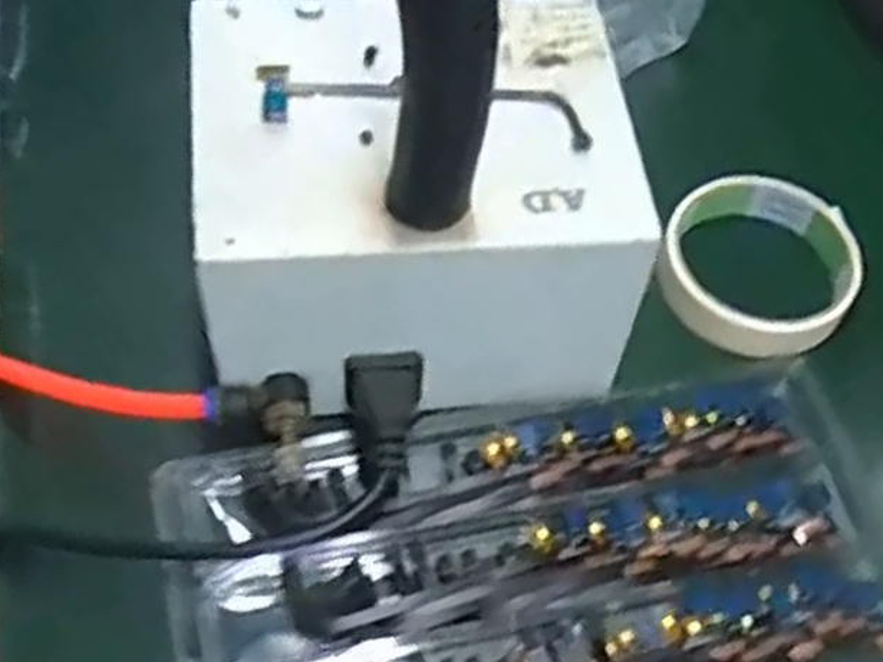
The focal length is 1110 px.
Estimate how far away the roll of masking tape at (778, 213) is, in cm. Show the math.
Opposite edges: (655, 270), (864, 270)
Physical size: about 9.3 cm
Size in pixels = 864 - 655 = 209 px
Depth = focal length * physical size / size in pixels = 1110 * 9.3 / 209 = 49.4 cm
